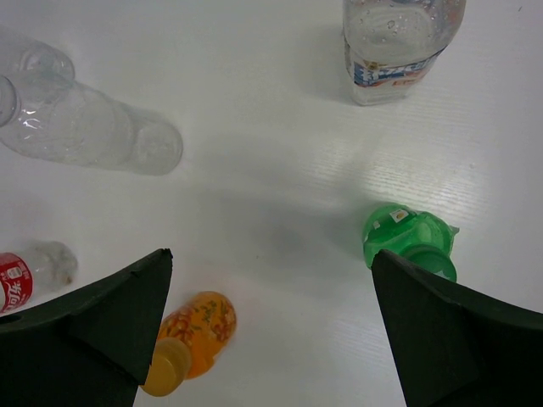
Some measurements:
The answer for where the blue-capped bottle located at (x=396, y=38) is vertically in the image relative to the green bottle located at (x=417, y=236) is up.
depth from camera, the orange bottle located at (x=195, y=332) vs the blue-capped bottle located at (x=396, y=38): farther
Moving the orange bottle located at (x=195, y=332) over to the blue-capped bottle located at (x=396, y=38) requires a horizontal shift in the frame to the right.
To place the green bottle located at (x=417, y=236) at the orange bottle located at (x=195, y=332), the robot would have to move it horizontally to the left in the image.
the on-screen vertical direction for getting the blue-capped bottle located at (x=396, y=38) to the orange bottle located at (x=195, y=332) is down
